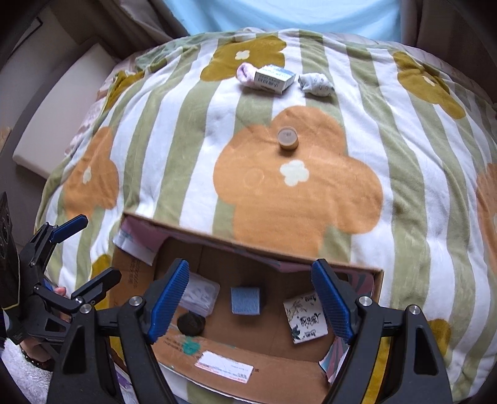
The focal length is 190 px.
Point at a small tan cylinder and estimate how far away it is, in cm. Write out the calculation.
Position in the image: (288, 139)
Edges: (277, 141), (298, 136)
Size in pixels = √((298 - 277)² + (141 - 136)²) = 22 px
Real size ≈ 3.5 cm
Distance = focal length × real size / size in pixels = 190 × 3.5 / 22 = 30.2 cm
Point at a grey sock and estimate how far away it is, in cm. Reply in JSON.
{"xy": [315, 82], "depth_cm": 29.5}
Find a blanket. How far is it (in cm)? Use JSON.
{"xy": [174, 130], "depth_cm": 37.0}
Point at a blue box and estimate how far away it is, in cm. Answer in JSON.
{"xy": [245, 300], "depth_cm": 22.1}
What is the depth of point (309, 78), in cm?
30.3
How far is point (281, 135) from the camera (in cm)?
29.4
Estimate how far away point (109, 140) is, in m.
0.385
